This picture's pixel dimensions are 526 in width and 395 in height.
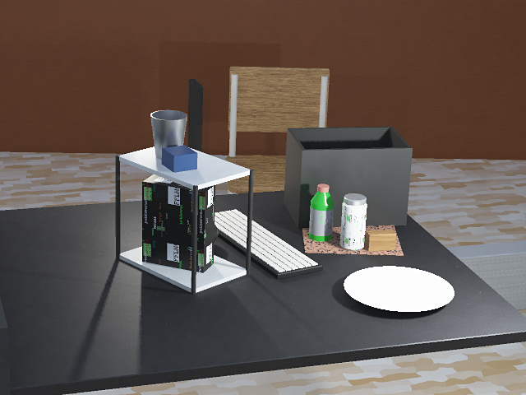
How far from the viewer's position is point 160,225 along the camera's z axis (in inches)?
117.26

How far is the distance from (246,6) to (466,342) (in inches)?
159.21

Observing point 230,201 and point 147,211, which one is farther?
point 230,201

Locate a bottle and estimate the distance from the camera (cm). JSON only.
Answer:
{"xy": [321, 215], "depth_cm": 319.4}

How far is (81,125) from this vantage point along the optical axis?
6.68 metres

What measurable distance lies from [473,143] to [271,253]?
3.96 meters

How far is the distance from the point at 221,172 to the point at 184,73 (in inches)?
149.01

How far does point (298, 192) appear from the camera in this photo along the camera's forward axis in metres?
3.29

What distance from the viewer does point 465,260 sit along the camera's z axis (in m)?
4.87

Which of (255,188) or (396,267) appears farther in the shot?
(255,188)

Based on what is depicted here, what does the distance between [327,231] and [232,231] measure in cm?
24.8

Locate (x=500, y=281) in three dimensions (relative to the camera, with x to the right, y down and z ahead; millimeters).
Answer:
(954, 338, 4955)

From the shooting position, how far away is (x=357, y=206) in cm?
312.4

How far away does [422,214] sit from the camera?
603.8 centimetres

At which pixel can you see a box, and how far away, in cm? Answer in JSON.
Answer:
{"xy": [177, 224], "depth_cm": 296.0}

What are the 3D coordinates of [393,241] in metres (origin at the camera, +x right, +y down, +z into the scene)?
(0.334, 0.113, 3.172)

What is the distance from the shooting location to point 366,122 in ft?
22.23

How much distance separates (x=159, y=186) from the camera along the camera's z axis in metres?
2.95

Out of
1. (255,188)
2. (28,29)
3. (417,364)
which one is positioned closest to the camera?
(417,364)
